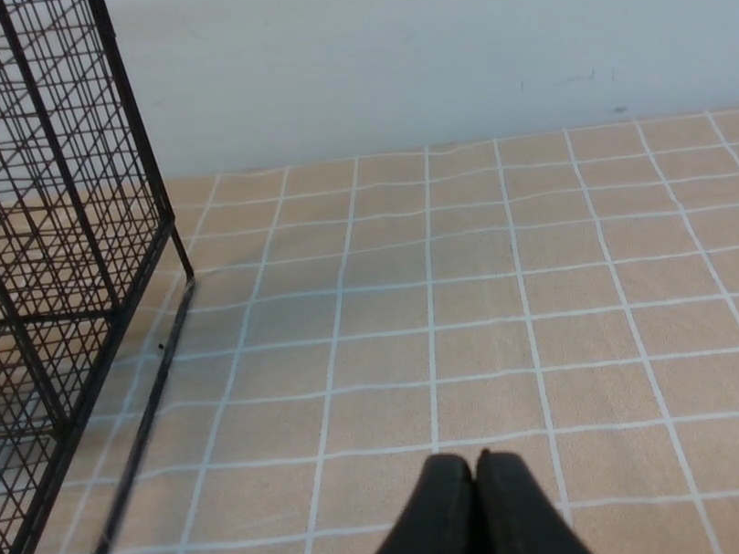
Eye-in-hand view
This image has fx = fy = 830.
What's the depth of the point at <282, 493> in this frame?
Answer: Roughly 35.0 centimetres.
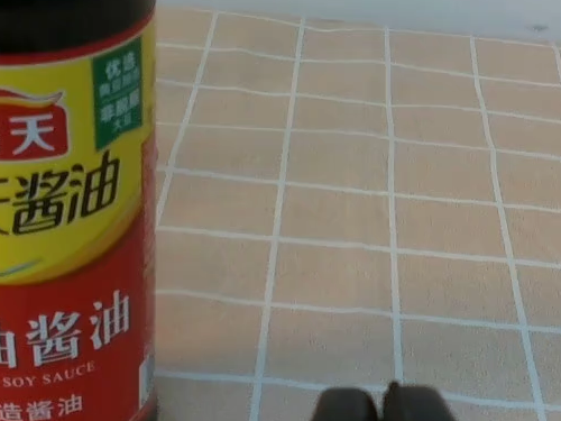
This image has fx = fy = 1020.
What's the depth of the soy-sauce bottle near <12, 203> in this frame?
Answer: Roughly 22.0 centimetres.
